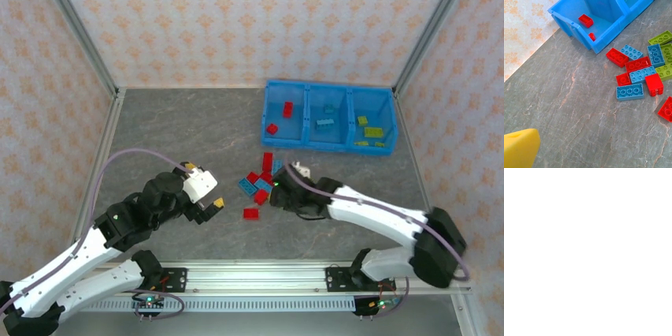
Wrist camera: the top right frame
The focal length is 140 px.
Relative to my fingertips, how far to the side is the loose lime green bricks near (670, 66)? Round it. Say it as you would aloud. Right by fifteen centimetres.
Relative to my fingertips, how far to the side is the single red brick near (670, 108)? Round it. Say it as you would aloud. Right by thirteen centimetres.
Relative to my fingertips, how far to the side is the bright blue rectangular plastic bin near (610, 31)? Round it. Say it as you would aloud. Right by one centimetre.
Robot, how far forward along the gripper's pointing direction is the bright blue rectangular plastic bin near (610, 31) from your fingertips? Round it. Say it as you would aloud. Thirty-seven centimetres.
